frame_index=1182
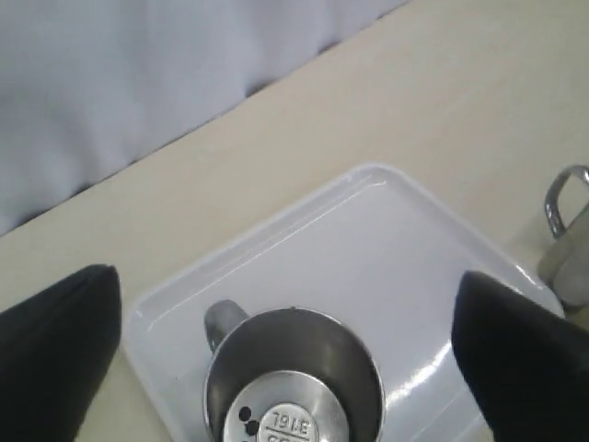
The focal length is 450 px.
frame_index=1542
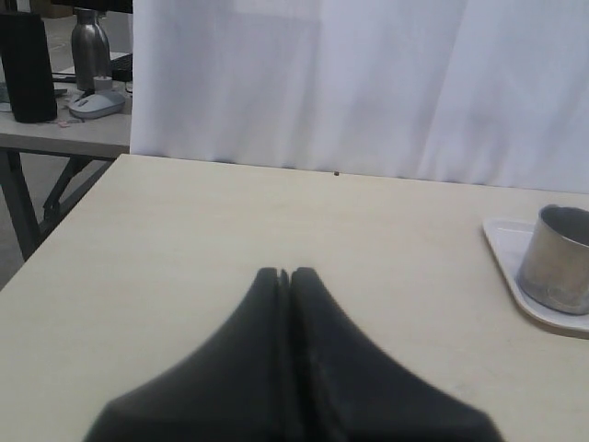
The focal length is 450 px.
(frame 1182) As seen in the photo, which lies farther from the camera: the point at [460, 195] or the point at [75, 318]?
The point at [460, 195].
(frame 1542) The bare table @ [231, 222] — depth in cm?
Approximately 53.6 cm.
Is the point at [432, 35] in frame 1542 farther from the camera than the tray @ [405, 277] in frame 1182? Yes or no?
Yes.
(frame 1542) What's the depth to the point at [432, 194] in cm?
Approximately 65.3 cm.
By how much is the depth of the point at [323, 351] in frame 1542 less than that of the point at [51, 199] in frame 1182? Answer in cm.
27.6 cm.
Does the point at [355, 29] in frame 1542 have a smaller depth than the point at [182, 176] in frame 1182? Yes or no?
No.
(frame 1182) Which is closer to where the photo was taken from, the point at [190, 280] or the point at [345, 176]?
The point at [190, 280].
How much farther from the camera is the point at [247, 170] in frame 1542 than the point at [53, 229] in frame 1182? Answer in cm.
31.5 cm.
